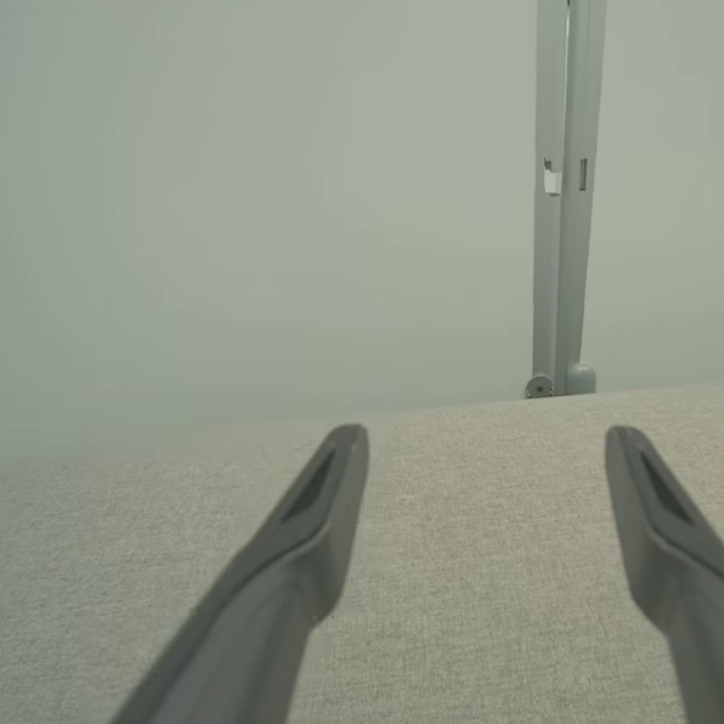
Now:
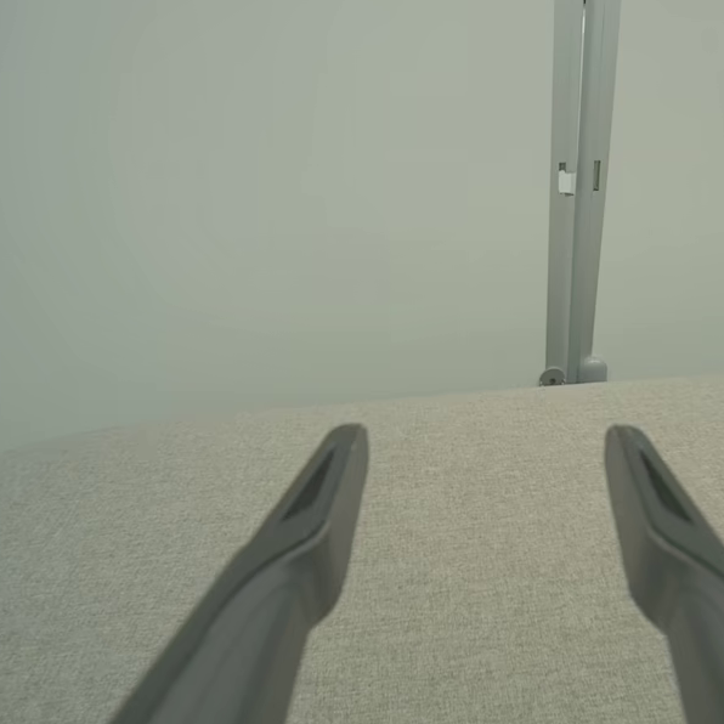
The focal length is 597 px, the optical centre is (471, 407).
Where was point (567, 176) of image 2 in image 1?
[553, 175]
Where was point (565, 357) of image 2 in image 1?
[552, 365]
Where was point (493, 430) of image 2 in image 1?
[476, 450]
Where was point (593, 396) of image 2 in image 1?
[584, 410]
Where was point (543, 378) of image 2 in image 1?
[530, 387]
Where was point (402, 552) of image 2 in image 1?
[373, 597]
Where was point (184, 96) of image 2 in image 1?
[143, 90]
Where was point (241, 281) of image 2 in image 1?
[208, 287]
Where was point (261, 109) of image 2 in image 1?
[227, 105]
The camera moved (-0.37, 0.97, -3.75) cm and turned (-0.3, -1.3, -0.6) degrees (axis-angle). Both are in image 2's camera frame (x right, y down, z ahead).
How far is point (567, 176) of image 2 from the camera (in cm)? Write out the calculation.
Same point in image 1: (553, 175)
Lens distortion: small
Corrected for the turn = (553, 175) rotated by (0.3, 1.3, 0.6) degrees = (569, 172)
Disparity in y = 172 - 176 = -4 px, too small to triangulate
Estimated depth ~ 71.1 cm
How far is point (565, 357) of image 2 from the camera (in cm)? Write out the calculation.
Same point in image 1: (552, 365)
Lens distortion: small
Corrected for the turn = (552, 365) rotated by (0.3, 1.3, 0.6) degrees = (566, 363)
Disparity in y = 363 - 357 = 6 px, too small to triangulate
Estimated depth ~ 82.7 cm
